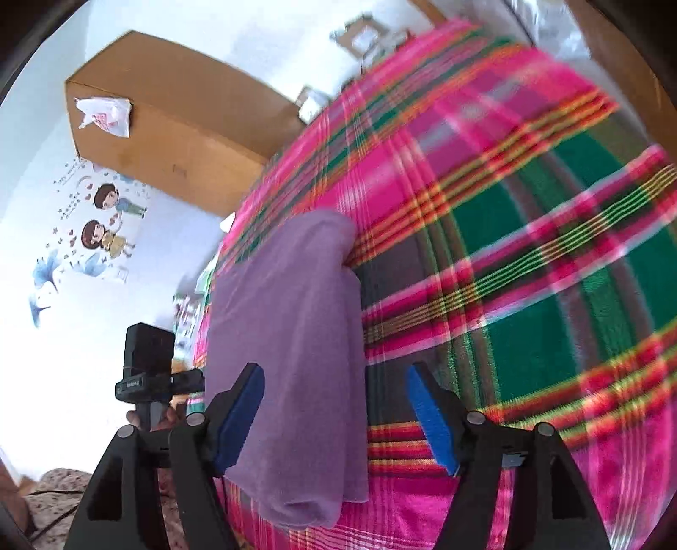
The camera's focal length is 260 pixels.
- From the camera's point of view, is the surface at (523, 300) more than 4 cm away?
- Yes
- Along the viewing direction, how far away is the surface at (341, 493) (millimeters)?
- Approx. 114 mm
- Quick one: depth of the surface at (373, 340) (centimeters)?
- Approx. 16.1 cm
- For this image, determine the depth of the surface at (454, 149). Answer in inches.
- Approx. 6.3 in
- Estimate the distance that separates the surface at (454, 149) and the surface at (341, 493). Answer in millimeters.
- Approx. 241 mm
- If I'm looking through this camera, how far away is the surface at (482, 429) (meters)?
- Approx. 0.066 m
